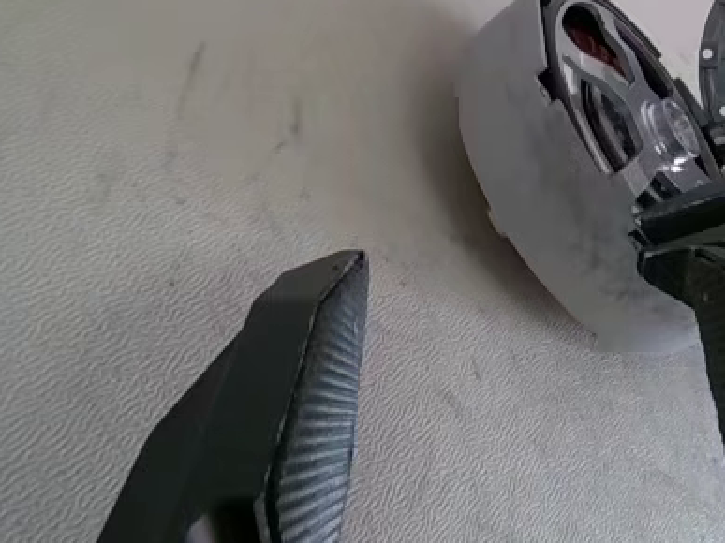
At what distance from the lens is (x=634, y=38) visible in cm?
17.3

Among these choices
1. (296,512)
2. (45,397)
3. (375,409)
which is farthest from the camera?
(375,409)

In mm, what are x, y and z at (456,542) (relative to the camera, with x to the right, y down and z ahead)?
(15, 44, 122)

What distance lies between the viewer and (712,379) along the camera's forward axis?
105 millimetres

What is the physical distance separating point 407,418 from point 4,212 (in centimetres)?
6.9

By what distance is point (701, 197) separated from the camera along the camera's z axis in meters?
0.13

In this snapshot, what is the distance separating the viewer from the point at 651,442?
0.16 meters

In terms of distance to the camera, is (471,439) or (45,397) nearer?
(45,397)

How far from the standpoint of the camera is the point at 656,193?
0.15 metres

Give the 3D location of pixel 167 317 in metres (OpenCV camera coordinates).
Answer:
(-0.028, 0.007, 0.111)

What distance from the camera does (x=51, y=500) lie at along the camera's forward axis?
0.09m

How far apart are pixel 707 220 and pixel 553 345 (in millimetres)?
44

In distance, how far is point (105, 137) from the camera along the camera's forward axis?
119mm

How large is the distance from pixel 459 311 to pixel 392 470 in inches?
1.51

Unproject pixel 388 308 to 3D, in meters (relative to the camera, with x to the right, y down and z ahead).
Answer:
(0.005, 0.007, 0.138)

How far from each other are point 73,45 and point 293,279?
56mm

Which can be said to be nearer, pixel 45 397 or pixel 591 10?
pixel 45 397

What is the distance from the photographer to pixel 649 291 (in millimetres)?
146

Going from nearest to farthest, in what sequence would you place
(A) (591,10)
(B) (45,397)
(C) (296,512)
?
1. (C) (296,512)
2. (B) (45,397)
3. (A) (591,10)

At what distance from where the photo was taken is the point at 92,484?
0.310ft

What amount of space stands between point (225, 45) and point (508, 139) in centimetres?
6.0
